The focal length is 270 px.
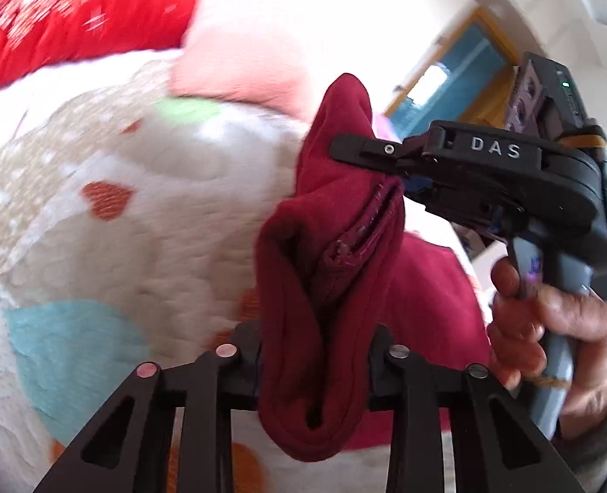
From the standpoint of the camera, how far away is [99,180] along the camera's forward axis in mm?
163

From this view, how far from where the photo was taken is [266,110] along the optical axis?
1.252 ft

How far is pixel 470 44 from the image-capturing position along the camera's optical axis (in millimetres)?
1855

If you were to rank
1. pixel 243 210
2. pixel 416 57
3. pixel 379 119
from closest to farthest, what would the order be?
pixel 243 210, pixel 379 119, pixel 416 57

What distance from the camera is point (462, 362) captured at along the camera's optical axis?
0.25m

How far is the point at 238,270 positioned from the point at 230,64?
273 mm

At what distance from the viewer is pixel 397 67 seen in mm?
1580

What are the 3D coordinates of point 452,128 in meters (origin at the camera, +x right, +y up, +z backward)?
(0.058, 0.046, -0.085)

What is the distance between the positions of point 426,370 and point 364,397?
0.02 metres

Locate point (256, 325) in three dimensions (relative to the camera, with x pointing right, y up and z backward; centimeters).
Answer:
(-1.8, -3.0, -9.7)

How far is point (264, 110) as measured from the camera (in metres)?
0.38

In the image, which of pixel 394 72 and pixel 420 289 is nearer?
pixel 420 289

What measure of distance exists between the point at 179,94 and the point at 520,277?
1.245 feet

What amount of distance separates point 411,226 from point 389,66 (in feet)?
5.91

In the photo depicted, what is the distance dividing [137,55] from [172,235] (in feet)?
1.36

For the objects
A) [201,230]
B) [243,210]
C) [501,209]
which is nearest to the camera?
[501,209]

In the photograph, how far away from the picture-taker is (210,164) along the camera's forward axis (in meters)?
0.25

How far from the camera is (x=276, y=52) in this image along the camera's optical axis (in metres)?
0.30

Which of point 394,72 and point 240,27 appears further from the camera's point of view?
point 394,72

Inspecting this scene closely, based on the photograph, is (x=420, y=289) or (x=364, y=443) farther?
(x=420, y=289)

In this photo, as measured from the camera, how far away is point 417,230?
425 millimetres

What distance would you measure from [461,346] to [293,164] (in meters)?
0.31

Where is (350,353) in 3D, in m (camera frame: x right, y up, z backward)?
(0.016, -0.037, -0.087)
